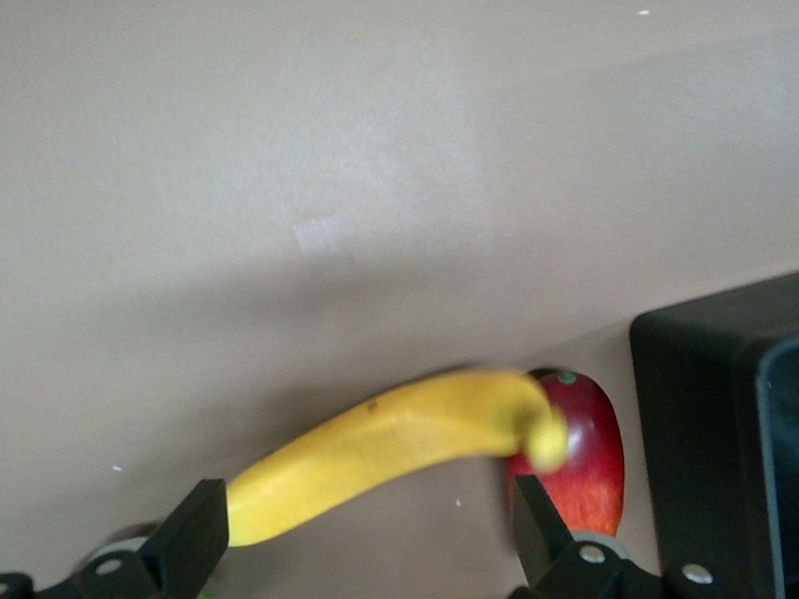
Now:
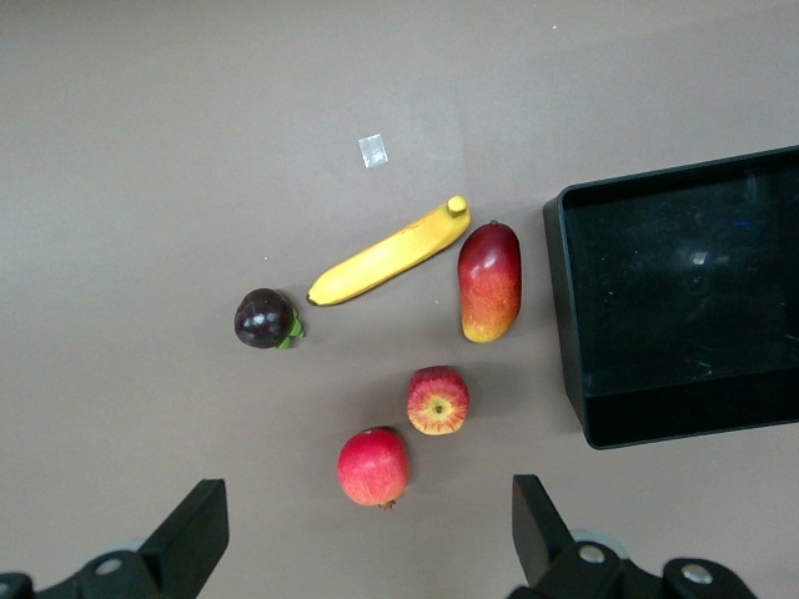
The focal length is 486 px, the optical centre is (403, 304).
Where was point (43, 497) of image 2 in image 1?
out of view
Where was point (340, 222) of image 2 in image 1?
[268, 386]
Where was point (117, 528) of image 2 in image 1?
out of view
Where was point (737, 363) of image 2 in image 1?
out of view
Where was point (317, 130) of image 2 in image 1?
[206, 212]
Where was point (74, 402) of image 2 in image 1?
out of view
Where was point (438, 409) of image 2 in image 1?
out of view
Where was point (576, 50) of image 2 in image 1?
[677, 55]
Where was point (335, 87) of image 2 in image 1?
[236, 125]
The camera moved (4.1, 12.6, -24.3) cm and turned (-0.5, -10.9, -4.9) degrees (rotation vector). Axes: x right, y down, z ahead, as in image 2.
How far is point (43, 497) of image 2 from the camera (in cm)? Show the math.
Same point in image 1: out of view, so can't triangulate
Depth by eye: about 59.5 cm
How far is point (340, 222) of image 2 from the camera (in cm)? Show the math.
Same point in image 1: (268, 386)
Lens distortion: small
Without the rotation = (268, 386) rotated by (0.5, 10.9, 4.9) degrees = (358, 371)
Shift in y = 371 - 222 = 149 px
Pixels from centre = 371 - 304 = 67 px
Depth = (focal length * move down - pixels from centre * move ahead) / shift = (486 * 12.6 - 67 * (-24.3)) / 149 = (6123.6 - (-1628.1)) / 149 = 7751.7 / 149 = 52.0 cm
